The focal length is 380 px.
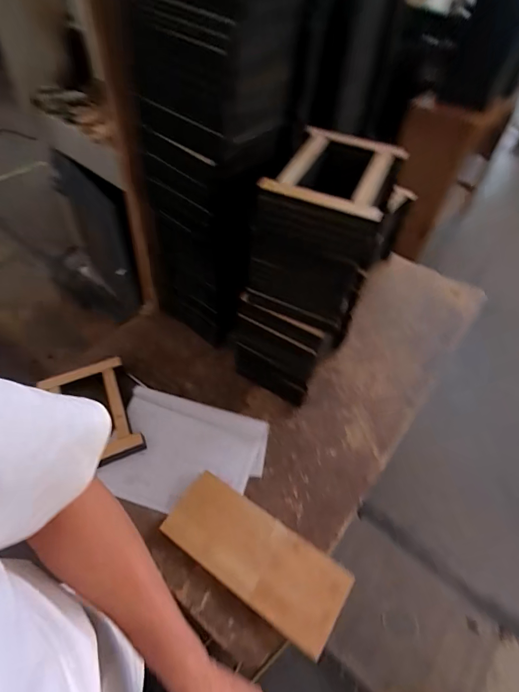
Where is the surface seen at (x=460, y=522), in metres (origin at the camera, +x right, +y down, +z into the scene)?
(0.925, 0.812, 1.753)

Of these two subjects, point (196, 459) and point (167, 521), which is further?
point (196, 459)

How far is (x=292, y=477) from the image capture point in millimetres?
798

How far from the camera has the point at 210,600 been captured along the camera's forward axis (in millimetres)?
647

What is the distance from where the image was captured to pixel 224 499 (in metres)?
0.717

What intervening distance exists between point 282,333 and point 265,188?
287 millimetres

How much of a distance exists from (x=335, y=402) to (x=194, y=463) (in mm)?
371

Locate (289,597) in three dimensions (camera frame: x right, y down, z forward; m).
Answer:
(0.049, 0.415, 0.628)

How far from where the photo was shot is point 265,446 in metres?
0.817

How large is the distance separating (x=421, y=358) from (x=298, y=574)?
62.5 centimetres

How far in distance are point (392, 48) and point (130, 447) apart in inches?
47.18

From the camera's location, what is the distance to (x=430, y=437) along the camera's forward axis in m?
1.989

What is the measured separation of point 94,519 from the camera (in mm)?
368

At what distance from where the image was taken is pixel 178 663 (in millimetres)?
355

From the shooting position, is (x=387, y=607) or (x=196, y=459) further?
(x=387, y=607)

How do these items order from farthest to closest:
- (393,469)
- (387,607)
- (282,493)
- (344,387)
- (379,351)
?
1. (393,469)
2. (387,607)
3. (379,351)
4. (344,387)
5. (282,493)

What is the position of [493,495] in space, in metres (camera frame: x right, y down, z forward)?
(1.108, 0.709, 1.805)

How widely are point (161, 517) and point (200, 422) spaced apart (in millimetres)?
205

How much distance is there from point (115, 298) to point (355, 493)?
192.4 cm

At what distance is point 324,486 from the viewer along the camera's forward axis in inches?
31.09

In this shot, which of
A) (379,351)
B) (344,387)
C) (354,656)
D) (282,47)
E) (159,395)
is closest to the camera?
(282,47)

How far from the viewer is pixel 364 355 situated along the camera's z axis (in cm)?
104.5

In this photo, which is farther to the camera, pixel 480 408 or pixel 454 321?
pixel 480 408
